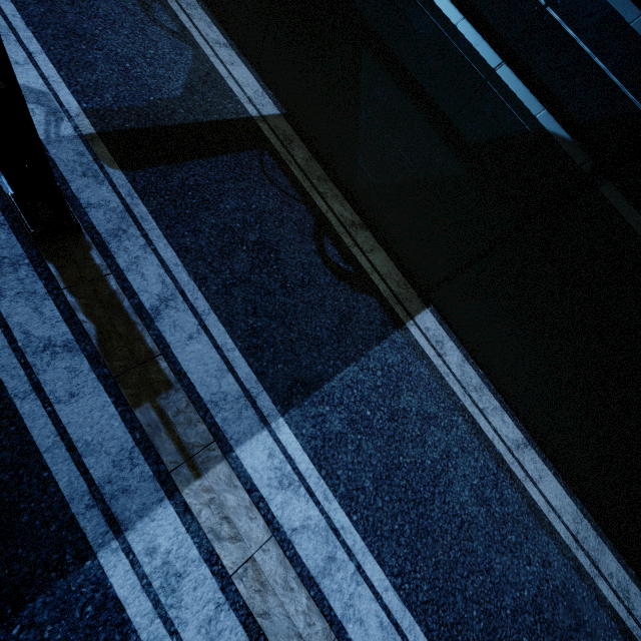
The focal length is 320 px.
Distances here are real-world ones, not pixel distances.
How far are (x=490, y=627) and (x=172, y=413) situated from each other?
497cm

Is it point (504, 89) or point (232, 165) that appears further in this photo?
point (232, 165)

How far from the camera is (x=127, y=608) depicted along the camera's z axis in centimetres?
299

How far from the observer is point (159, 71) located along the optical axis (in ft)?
19.2

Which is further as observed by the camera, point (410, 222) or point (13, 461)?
point (410, 222)

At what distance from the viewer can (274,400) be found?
430 centimetres

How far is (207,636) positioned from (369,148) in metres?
6.98

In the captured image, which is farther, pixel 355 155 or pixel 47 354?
pixel 355 155

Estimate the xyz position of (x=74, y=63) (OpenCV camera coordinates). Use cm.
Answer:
(-399, -417, 520)

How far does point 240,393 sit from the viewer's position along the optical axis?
13.7ft

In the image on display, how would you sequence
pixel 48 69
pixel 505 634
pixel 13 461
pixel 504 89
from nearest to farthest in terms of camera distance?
pixel 13 461 → pixel 504 89 → pixel 505 634 → pixel 48 69

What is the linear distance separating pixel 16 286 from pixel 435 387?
591 cm

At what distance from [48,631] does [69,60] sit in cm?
750

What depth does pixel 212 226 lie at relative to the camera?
16.4 feet

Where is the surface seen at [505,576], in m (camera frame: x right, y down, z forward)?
(2.64, 3.66, 4.58)

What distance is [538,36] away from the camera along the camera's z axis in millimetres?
3420

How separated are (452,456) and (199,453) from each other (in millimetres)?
3759

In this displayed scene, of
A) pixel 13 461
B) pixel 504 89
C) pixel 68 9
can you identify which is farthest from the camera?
pixel 68 9

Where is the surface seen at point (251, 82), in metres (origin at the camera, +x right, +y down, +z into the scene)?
(-1.45, -5.03, 6.77)

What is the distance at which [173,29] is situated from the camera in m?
6.48

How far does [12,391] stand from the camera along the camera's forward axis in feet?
10.8

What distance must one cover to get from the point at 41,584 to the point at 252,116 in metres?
7.38

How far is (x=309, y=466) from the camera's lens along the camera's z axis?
13.6 feet
